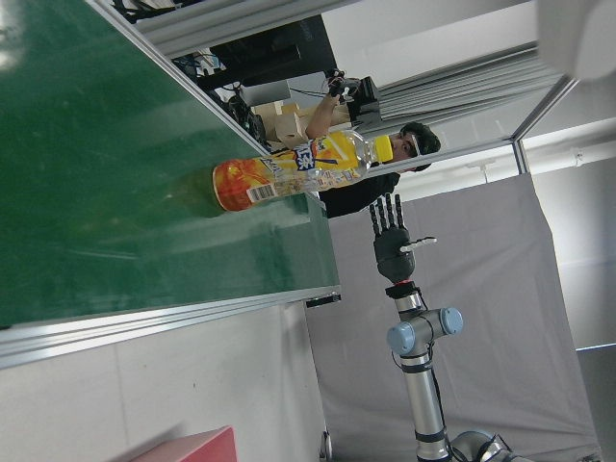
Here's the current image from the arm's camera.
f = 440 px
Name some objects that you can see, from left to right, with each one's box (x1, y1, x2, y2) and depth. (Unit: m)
gray curtain: [136, 0, 358, 58]; 0.604 m
orange tea bottle: [213, 130, 393, 211]; 0.538 m
gray curtain: [307, 175, 599, 462]; 1.566 m

